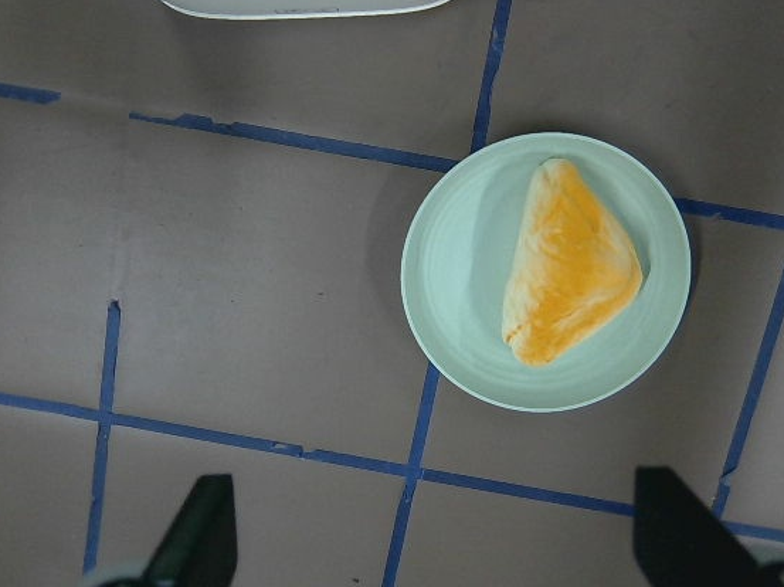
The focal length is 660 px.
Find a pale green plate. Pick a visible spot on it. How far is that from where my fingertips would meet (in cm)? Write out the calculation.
Where the fingertips would meet: at (431, 488), depth ≈ 16.0 cm
Pale green plate: at (461, 238), depth ≈ 47.2 cm
Ahead = object depth - fingertip depth = 47.2 - 16.0 = 31.2 cm
Right of the fingertips ≈ 4.3 cm
Down from the fingertips ≈ -6.3 cm
Total distance = √(ahead² + right² + down²) = √(31.2² + 4.3² + (-6.3)²) = 32.1 cm
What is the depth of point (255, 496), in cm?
52.5
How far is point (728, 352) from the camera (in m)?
0.486
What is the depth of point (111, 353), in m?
0.507
